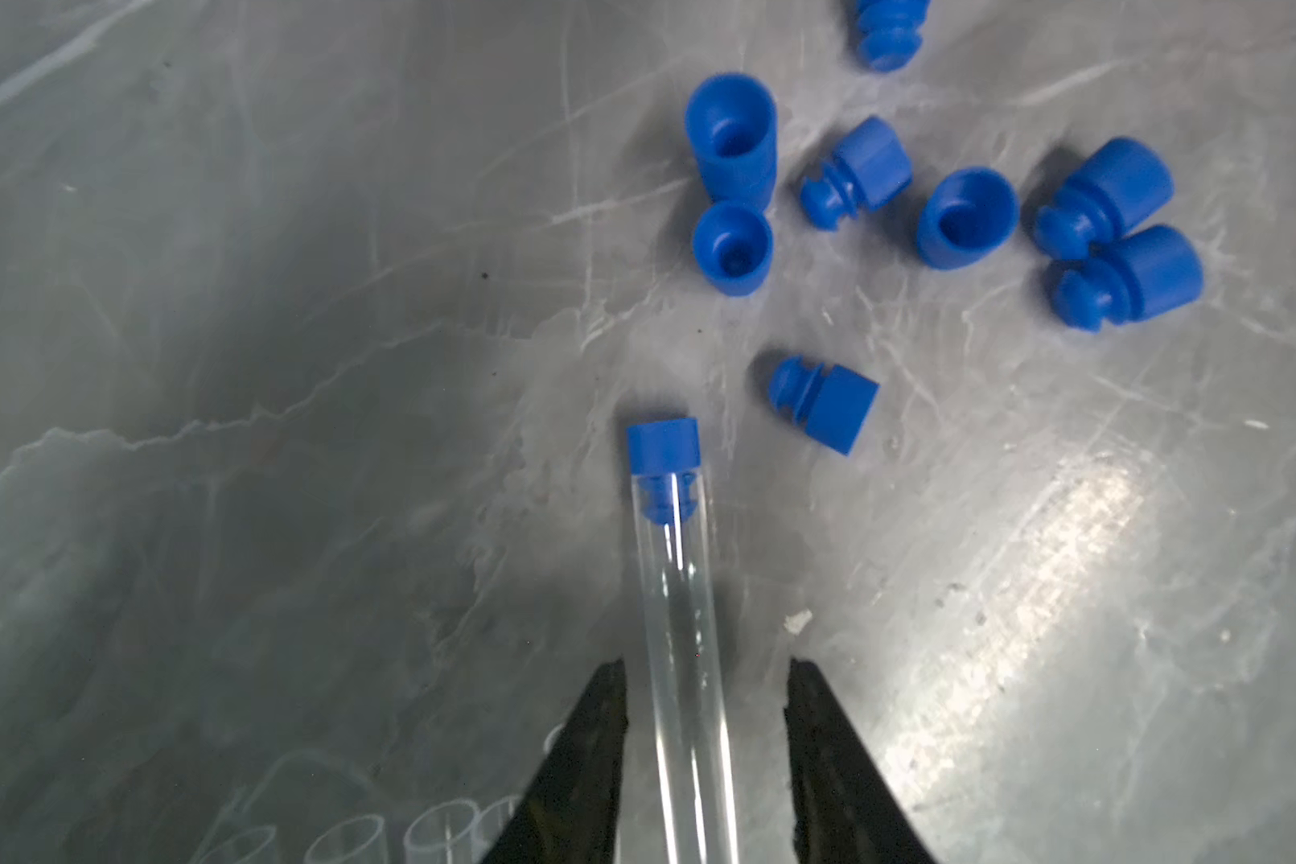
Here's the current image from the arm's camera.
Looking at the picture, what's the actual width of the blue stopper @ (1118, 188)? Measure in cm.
1.5 cm
